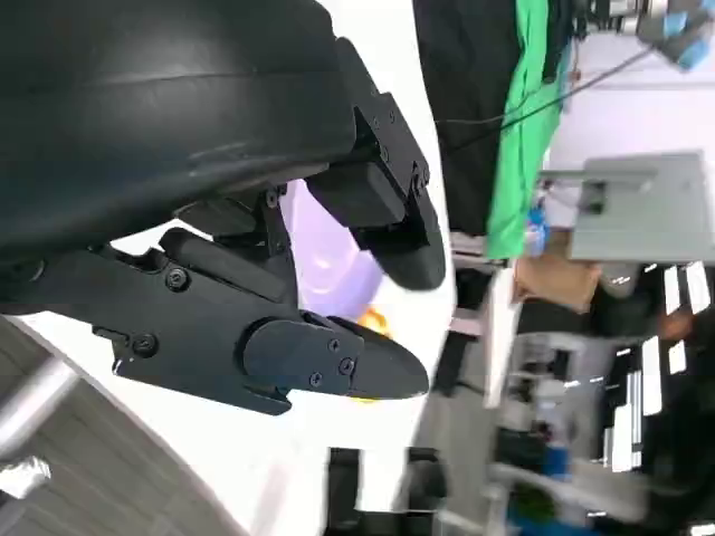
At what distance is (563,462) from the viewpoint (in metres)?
4.788

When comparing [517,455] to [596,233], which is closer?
[596,233]

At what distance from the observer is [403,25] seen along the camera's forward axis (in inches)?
20.56

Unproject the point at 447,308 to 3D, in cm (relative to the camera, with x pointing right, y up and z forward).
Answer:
(16.7, -7.8, 87.9)

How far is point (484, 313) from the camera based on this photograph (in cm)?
128.0

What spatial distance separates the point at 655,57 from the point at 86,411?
2.370 meters

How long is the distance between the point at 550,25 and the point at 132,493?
5.125ft

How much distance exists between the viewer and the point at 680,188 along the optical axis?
1.331 m

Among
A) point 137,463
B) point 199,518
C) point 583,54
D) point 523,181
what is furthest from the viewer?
point 583,54

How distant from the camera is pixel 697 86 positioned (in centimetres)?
182.1

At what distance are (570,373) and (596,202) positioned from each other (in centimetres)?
432.1

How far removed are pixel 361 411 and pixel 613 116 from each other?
2090mm

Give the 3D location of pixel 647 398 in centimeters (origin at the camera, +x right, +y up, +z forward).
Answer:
(302.6, -137.6, 463.9)

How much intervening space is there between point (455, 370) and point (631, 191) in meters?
1.303

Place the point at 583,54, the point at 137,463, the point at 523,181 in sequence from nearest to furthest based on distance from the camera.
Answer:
the point at 523,181 < the point at 137,463 < the point at 583,54

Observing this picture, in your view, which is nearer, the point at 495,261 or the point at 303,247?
the point at 303,247

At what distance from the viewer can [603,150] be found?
213.3cm

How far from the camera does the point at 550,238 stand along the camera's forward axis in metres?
1.430

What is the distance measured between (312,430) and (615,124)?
86.57 inches

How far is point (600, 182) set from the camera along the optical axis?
4.765ft

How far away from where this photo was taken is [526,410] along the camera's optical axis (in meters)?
5.204

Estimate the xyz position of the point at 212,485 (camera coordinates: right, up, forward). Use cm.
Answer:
(-10.4, -15.0, 30.2)
